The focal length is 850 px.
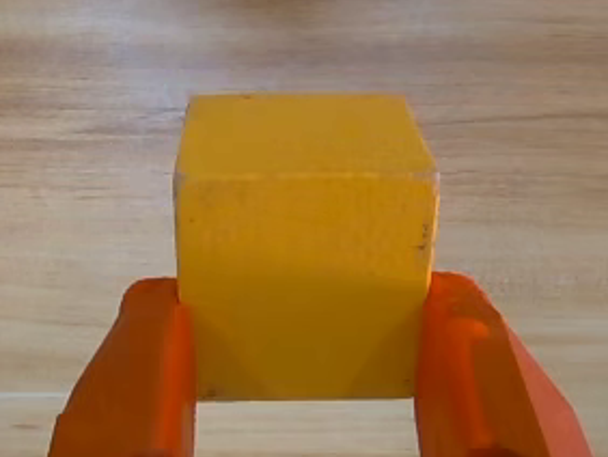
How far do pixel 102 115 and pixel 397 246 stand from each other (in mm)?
145

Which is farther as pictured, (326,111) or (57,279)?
(57,279)

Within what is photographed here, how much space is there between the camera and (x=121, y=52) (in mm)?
242

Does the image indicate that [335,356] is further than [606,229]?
No

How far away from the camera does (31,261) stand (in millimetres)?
268

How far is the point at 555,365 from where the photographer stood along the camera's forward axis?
297mm

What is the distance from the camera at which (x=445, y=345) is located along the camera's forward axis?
0.12 meters

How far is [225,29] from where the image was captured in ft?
0.79

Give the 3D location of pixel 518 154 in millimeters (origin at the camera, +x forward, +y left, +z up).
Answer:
(262, -65, 23)

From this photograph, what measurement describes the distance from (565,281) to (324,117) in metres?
0.17

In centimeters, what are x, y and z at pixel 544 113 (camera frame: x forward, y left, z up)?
(25.7, -7.2, 3.4)

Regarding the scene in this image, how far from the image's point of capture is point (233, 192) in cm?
12.6

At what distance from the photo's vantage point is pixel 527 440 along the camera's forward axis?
0.334 ft

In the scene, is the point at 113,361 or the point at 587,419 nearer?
the point at 113,361

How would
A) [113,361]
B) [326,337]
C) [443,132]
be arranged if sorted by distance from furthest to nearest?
[443,132], [326,337], [113,361]

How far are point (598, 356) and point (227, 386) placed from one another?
7.66 inches

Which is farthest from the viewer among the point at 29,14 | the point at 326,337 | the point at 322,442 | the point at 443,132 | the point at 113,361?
the point at 322,442

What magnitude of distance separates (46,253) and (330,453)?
0.413 ft

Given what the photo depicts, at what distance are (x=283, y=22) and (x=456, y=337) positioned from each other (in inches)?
5.61

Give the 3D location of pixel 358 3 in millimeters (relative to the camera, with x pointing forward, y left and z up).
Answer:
(240, -15, 63)

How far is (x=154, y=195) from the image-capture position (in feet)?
0.86

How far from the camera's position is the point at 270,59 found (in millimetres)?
245

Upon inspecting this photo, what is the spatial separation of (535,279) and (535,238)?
0.59 inches
